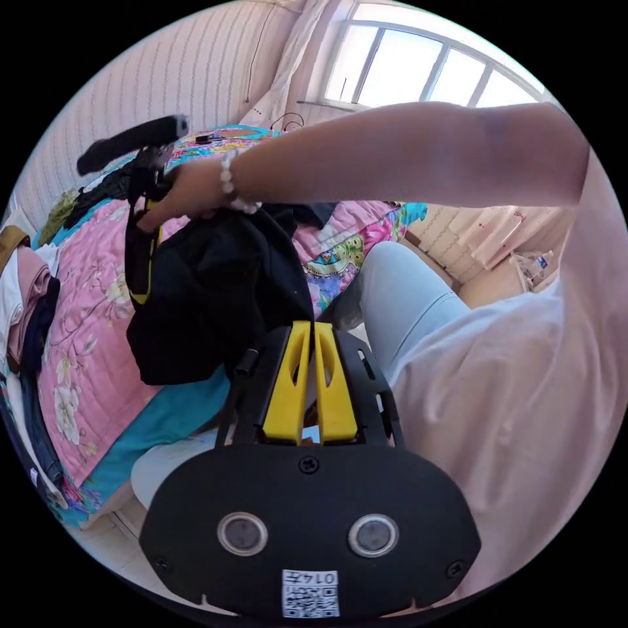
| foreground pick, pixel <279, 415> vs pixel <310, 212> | Pixel <279, 415> |
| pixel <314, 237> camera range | 16.5 inches |
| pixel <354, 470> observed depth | 1.7 inches |
